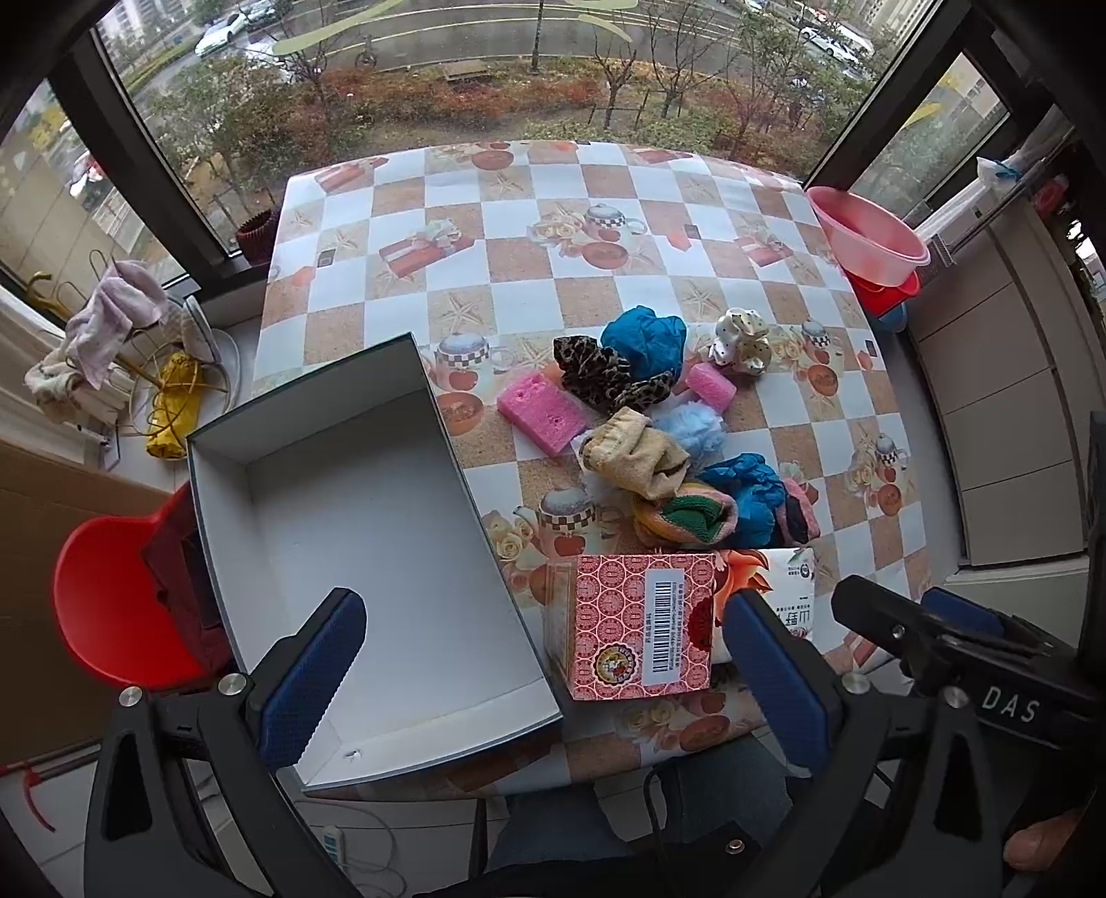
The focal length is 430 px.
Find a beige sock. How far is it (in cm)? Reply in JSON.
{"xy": [636, 459], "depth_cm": 27.8}
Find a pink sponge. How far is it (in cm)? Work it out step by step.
Position in the image: (543, 410)
Edges: (523, 432), (561, 390)
Apparent size = √((561 − 523)² + (432 − 390)²) = 57 px
Physical size ≈ 5.0 cm
Distance from the camera = focal length × physical size ÷ apparent size = 430 × 5.0 ÷ 57 = 37.7 cm
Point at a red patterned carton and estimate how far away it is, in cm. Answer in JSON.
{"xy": [642, 622], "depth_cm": 20.1}
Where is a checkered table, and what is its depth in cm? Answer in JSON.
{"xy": [525, 193], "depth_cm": 42.7}
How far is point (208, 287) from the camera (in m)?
0.749
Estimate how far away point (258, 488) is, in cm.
33.2
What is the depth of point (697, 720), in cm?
32.0
